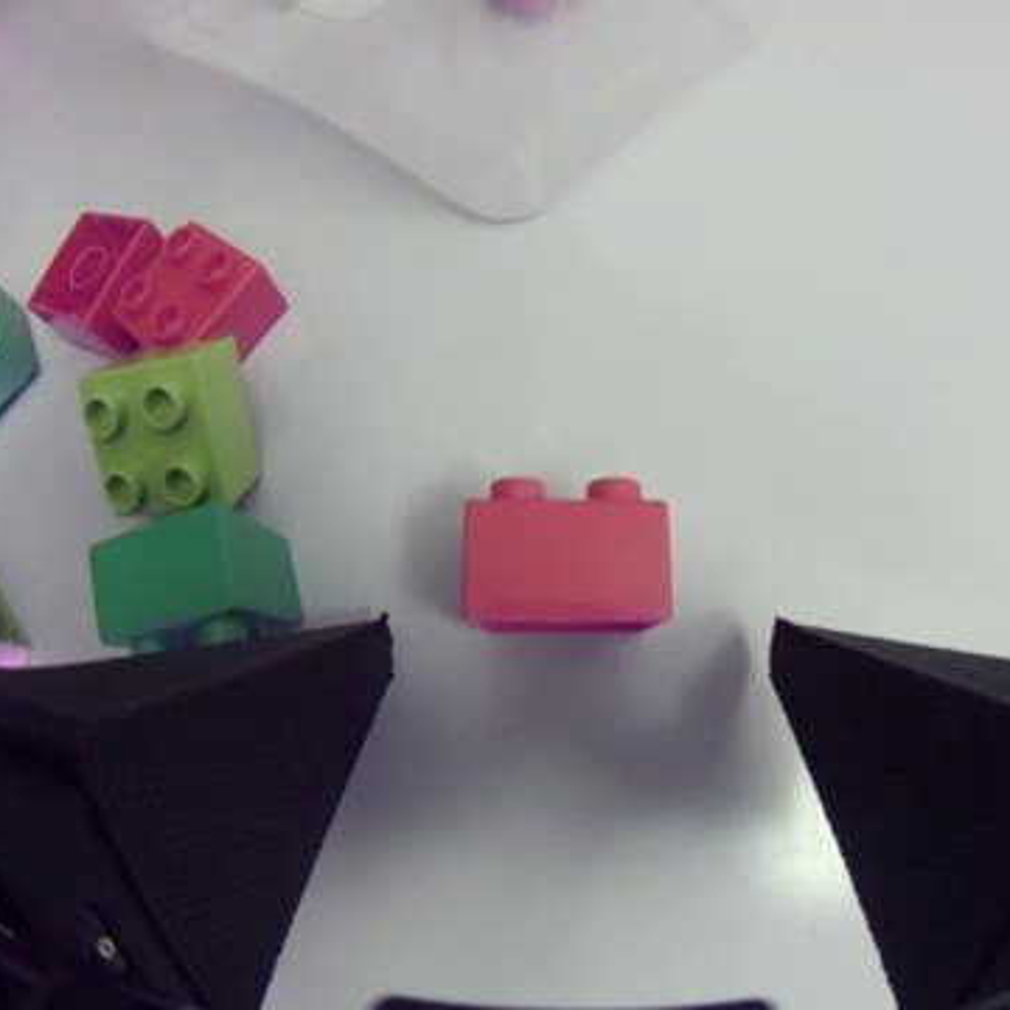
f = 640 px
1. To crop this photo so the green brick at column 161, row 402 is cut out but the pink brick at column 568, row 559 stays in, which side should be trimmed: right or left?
left
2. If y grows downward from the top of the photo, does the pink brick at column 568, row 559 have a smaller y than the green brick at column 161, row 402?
no
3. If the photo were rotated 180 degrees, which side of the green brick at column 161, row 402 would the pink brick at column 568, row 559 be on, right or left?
left
